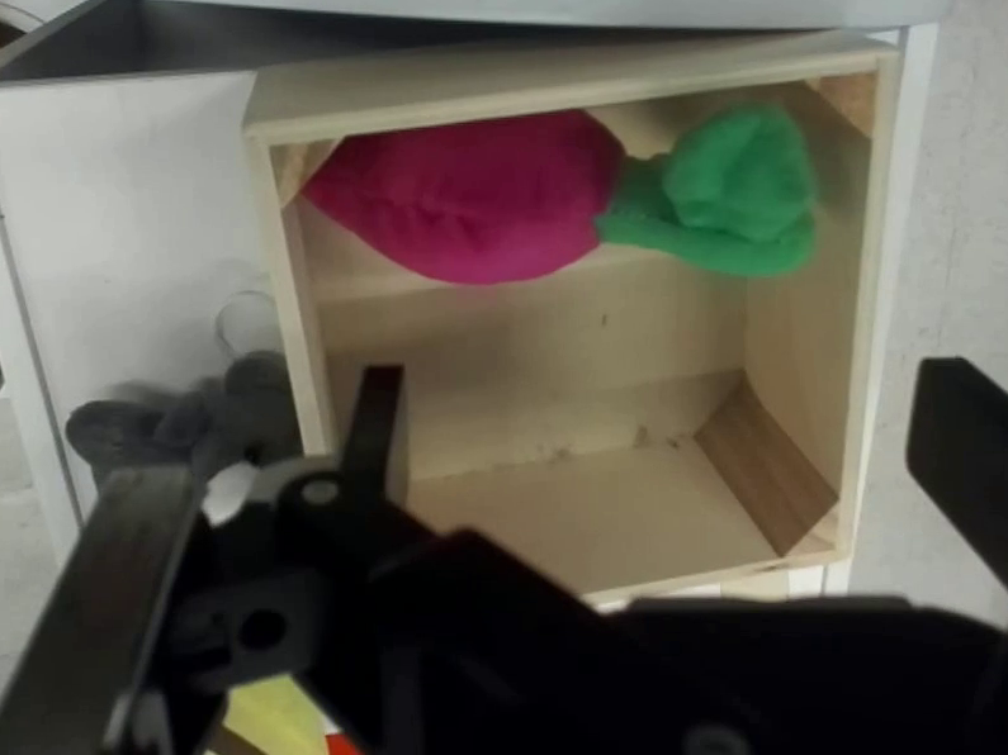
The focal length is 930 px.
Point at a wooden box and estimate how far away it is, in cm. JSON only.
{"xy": [634, 385], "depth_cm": 27.9}
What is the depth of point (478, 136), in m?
0.193
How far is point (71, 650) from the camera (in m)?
0.087
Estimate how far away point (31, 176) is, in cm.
23.3
